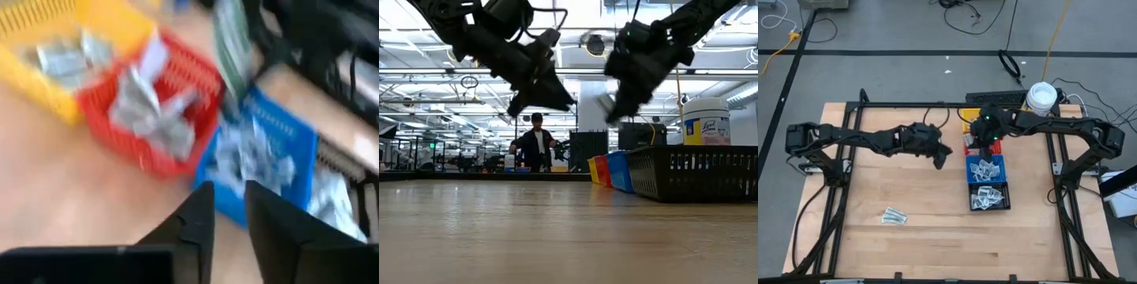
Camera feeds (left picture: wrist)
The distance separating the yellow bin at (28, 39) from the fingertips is 10.9 inches.
